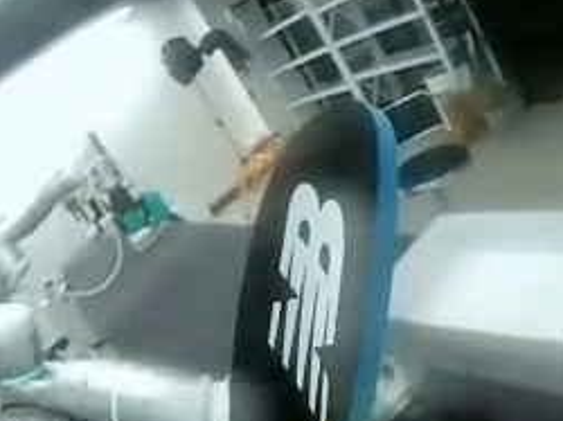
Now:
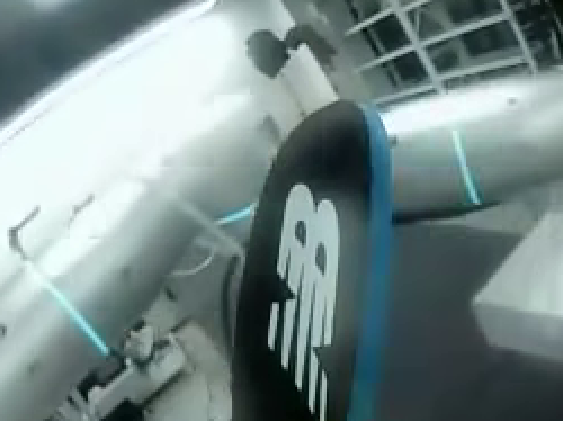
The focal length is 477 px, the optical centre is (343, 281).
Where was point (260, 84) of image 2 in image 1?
[174, 92]
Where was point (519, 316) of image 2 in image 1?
[409, 325]
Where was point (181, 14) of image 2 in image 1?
[95, 24]
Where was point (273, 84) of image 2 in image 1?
[187, 91]
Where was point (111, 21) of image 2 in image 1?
[26, 33]
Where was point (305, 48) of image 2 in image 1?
[219, 54]
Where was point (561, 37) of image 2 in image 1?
[476, 33]
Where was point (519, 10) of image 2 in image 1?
[433, 8]
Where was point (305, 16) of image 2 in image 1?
[220, 22]
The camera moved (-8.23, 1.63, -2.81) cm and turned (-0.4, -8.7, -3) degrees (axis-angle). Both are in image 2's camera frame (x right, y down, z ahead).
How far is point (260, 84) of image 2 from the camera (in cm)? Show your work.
In image 1: (174, 92)
Lens distortion: too large to triangulate
Estimated depth ≈ 459.6 cm
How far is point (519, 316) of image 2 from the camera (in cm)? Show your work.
In image 1: (409, 325)
Lens distortion: too large to triangulate
Estimated depth ≈ 72.9 cm
